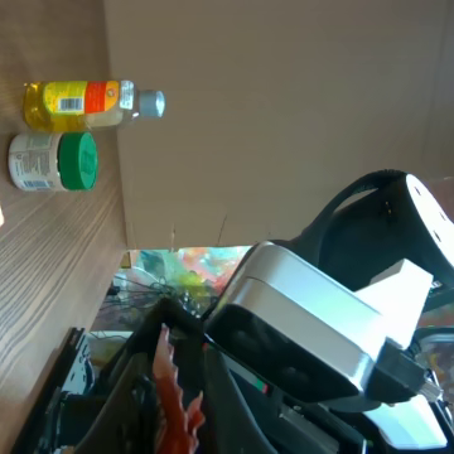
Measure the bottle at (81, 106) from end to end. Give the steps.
Physical size: about 16.5 cm
Opposite edges: (24, 106), (164, 106)
Size in the image = 164 - 24 = 140 px
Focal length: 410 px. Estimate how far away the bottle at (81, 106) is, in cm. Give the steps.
Distance from the camera = focal length * physical size / size in the image = 410 * 16.5 / 140 = 48.3 cm
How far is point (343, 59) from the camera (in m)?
0.776
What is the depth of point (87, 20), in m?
0.702
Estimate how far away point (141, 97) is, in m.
0.477
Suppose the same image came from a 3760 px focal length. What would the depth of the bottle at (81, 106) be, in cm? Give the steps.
Distance from the camera = focal length * physical size / size in the image = 3760 * 16.5 / 140 = 443.1 cm
